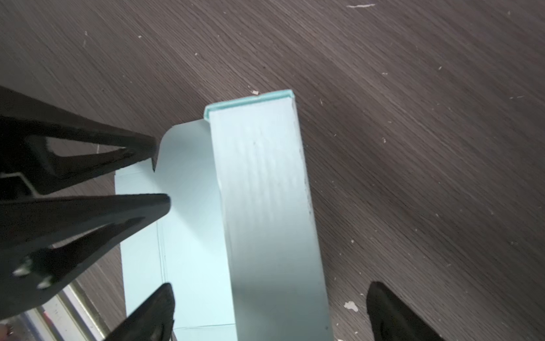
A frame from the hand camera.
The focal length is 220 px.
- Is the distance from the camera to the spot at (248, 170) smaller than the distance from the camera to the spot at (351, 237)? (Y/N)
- Y
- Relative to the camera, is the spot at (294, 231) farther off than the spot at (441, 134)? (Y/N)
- N
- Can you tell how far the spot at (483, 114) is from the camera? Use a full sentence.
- Looking through the camera, the spot at (483, 114) is about 173 mm away.
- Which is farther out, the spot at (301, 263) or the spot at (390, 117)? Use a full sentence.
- Of the spot at (301, 263) and the spot at (390, 117), the more remote from the camera is the spot at (390, 117).
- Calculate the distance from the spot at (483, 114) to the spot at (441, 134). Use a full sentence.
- Measured in 3D, the distance from the spot at (483, 114) to the spot at (441, 134) is 33 mm.
